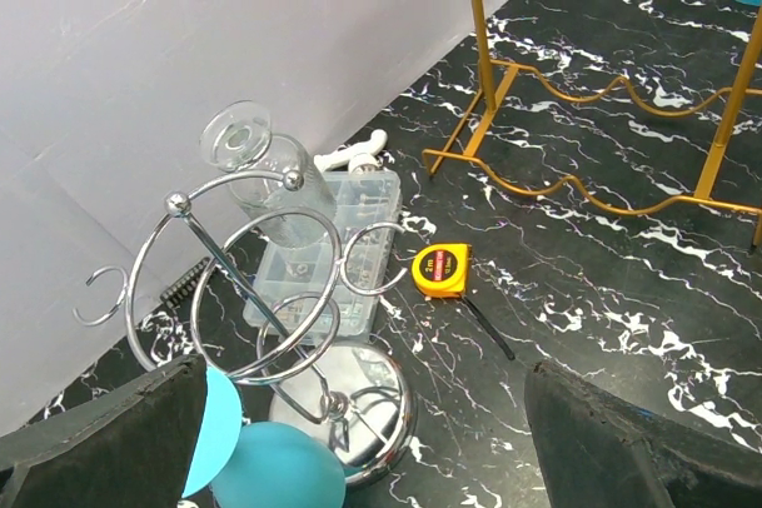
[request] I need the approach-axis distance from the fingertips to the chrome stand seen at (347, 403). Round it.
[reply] Approx. 7 inches.
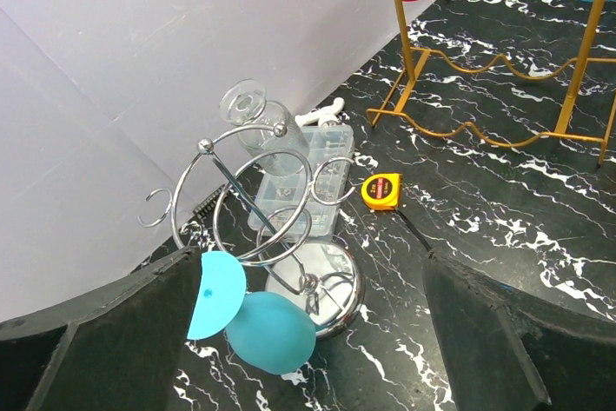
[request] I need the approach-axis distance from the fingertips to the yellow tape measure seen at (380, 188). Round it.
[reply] Approx. 12 inches.
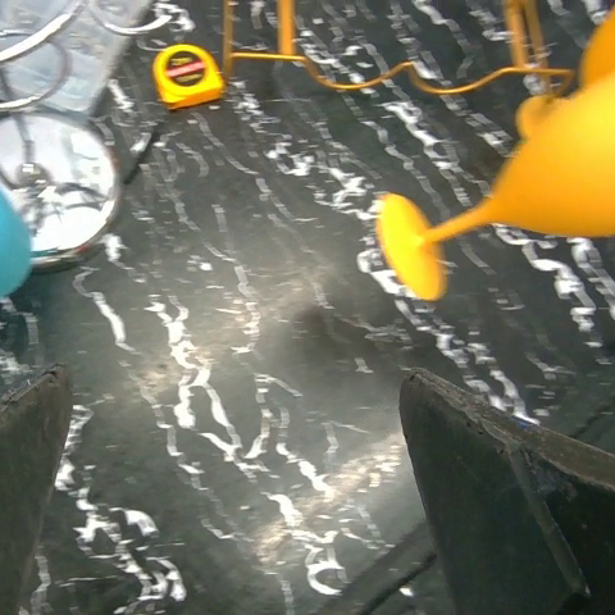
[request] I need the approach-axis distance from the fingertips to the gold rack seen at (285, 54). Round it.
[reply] Approx. 16 inches.
